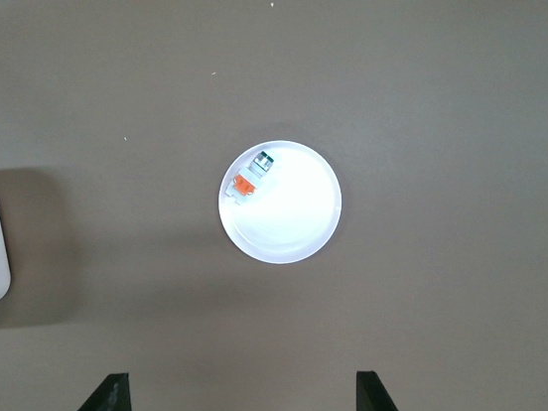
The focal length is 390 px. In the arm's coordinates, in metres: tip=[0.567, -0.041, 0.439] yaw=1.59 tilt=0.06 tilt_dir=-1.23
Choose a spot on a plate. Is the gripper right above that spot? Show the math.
Plate: pixel (289, 217)
Spot straight below the gripper: (274, 239)
Gap right in the image ~ 0.023 m
Gap up in the image ~ 0.035 m
Image right, in the arm's axes = (cos(yaw), sin(yaw)) = (cos(1.59), sin(1.59)) = (-0.019, 1.000)
Image up, in the arm's axes = (-sin(yaw), cos(yaw)) = (-1.000, -0.019)
Move = gap right * image right + gap up * image up = 0.023 * (-0.019, 1.000) + 0.035 * (-1.000, -0.019) = (-0.035, 0.022) m
Target = tip + move = (0.567, -0.041) + (-0.035, 0.022) = (0.532, -0.019) m
Length of the move = sqrt((-0.035)**2 + 0.022**2) = 0.041 m
Lined up (within 0.02 m)? 0.041 >= 0.02, so no
